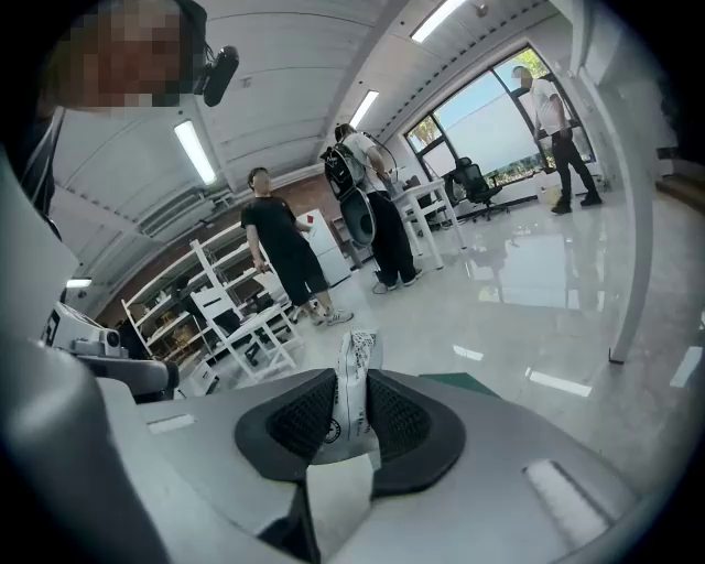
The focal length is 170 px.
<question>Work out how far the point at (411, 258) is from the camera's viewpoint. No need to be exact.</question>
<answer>roughly 5 feet</answer>
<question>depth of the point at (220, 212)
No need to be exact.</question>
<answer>roughly 9 feet</answer>
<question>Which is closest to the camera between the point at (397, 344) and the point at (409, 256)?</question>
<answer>the point at (397, 344)</answer>
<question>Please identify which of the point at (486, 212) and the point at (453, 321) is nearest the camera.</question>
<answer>the point at (453, 321)</answer>
